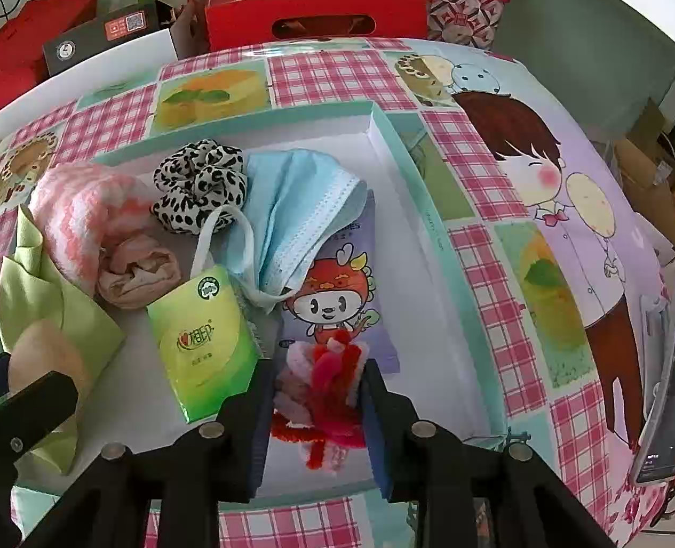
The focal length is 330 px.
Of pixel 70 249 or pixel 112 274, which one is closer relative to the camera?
pixel 70 249

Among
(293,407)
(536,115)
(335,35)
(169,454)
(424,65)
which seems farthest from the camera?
(335,35)

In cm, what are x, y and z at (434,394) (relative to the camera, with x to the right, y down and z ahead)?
(5.1, 6.2, 15.6)

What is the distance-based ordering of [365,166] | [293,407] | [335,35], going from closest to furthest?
[293,407], [365,166], [335,35]

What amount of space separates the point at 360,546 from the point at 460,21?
2.323 ft

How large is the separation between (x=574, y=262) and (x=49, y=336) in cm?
33.1

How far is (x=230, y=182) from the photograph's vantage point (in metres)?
0.165

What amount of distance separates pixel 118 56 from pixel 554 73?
1.102 m

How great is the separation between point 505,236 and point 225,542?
250 millimetres

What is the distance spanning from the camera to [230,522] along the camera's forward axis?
0.123m

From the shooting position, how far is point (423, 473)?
6.6 centimetres

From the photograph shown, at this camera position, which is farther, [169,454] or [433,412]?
[433,412]

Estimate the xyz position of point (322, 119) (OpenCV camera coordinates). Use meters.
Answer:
(-0.009, -0.114, 0.222)

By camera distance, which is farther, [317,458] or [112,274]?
[112,274]

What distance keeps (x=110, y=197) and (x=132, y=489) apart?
0.122m

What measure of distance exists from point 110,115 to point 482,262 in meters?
0.371

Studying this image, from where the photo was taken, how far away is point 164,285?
159mm

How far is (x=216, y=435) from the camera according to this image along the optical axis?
0.241 ft

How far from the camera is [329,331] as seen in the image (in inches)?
5.98

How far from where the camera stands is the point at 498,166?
0.767ft

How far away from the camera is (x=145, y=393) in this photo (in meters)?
0.146

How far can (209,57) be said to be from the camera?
0.964 ft

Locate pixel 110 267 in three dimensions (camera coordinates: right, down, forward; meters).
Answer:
(-0.126, -0.005, 0.151)
